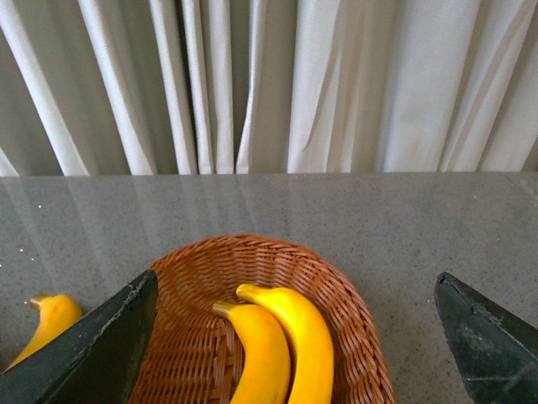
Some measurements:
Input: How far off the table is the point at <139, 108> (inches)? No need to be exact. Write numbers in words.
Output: Five inches
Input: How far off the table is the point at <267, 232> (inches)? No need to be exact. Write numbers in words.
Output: Zero inches
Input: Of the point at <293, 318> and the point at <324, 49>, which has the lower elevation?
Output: The point at <293, 318>
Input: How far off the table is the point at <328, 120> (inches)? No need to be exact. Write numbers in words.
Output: Four inches
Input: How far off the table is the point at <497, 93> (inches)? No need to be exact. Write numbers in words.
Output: Six inches
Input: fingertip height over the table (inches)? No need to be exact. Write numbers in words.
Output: Nine inches
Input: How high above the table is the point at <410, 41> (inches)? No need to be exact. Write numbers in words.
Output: Nine inches
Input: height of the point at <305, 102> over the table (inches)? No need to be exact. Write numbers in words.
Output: Six inches
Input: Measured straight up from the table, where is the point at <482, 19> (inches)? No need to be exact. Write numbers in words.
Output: Ten inches
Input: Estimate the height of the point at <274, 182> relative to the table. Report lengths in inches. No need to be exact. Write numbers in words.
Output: Zero inches
